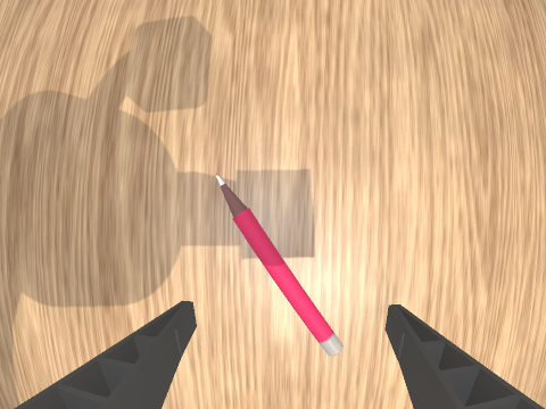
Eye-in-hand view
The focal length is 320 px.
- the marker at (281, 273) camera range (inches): 7.6
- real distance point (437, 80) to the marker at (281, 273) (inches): 7.3
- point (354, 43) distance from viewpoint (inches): 8.3
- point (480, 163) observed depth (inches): 8.3
